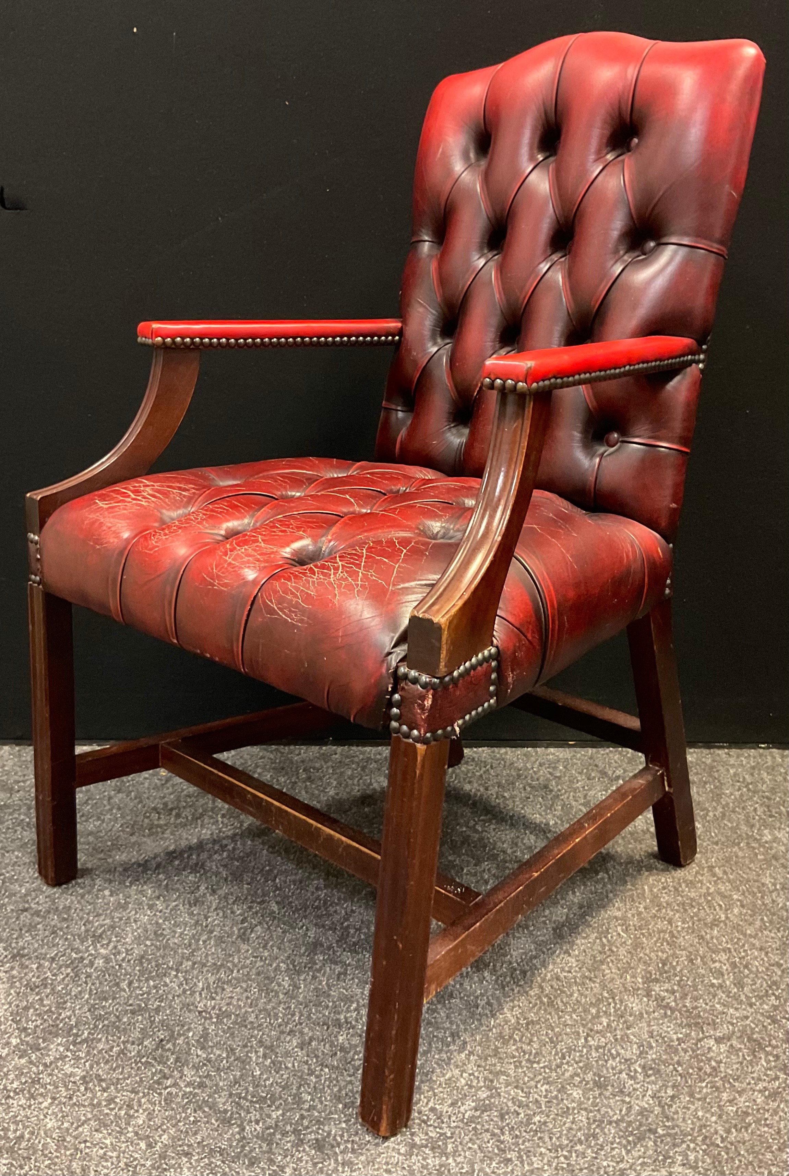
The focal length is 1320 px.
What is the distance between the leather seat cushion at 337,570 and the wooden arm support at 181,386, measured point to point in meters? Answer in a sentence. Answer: The Euclidean distance from the leather seat cushion at 337,570 to the wooden arm support at 181,386 measures 0.45 m.
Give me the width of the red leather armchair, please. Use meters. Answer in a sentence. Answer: For the red leather armchair, the width is 0.63 m.
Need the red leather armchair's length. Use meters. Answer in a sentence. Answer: The overall length of the red leather armchair works out to 1.18 m.
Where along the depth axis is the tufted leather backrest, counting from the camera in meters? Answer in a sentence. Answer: Looking through the camera, the tufted leather backrest is about 1.49 m away.
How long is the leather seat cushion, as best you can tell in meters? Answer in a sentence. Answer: The actual length of the leather seat cushion is close to 0.59 m.
